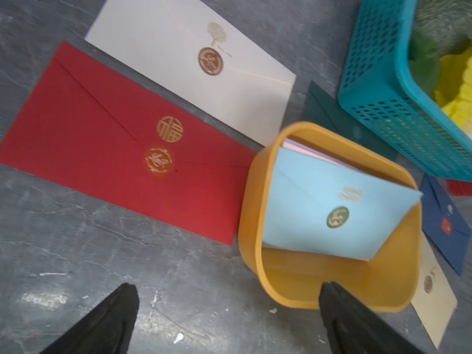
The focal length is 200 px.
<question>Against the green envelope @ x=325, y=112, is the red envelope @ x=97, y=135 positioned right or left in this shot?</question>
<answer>left</answer>
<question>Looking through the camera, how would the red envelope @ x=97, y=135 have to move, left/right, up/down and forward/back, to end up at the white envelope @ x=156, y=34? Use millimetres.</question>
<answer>46 millimetres to the right, 104 millimetres up, 24 millimetres forward</answer>
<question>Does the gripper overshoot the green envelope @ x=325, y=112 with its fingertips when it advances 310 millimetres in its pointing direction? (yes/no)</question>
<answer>yes</answer>
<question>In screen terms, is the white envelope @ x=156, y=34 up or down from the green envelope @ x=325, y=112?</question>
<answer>up</answer>
